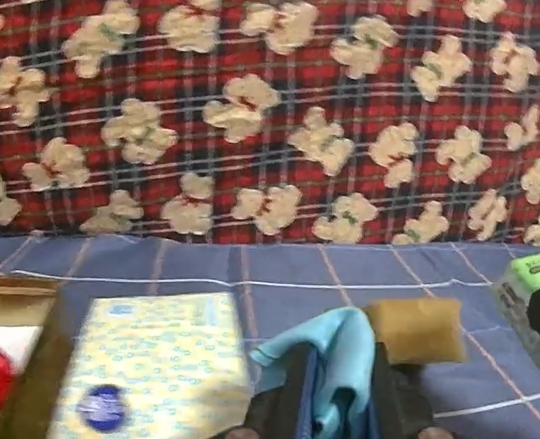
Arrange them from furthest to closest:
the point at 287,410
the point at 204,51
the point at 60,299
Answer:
the point at 204,51 > the point at 60,299 > the point at 287,410

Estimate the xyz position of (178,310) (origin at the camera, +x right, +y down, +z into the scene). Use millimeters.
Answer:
(-54, 52, 240)

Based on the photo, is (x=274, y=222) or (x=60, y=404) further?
(x=274, y=222)

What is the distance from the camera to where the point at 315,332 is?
117 millimetres

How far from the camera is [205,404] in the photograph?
17.1 cm

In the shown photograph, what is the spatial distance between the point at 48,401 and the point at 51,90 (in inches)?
12.35

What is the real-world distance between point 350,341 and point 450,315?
6.44 inches

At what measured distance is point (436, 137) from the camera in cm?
48.4

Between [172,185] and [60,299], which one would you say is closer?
[60,299]

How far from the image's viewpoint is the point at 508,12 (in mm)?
431

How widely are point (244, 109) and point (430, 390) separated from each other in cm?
32.3

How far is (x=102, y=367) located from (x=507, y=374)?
278 mm

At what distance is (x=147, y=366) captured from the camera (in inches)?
7.55

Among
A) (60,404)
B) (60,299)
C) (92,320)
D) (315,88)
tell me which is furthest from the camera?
(315,88)

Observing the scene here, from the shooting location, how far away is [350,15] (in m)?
0.415

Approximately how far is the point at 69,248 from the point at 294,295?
0.829 ft

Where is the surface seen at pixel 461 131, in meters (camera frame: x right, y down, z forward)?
(0.233, -0.113, 0.483)

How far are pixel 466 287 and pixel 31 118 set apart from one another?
499mm

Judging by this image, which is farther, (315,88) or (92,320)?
(315,88)

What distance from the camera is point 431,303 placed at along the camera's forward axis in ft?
0.798

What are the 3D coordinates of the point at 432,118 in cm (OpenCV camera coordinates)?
(19.2, -12.5, 47.6)

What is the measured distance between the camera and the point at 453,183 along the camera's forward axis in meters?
0.506

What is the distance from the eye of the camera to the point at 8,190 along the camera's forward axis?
0.425 metres
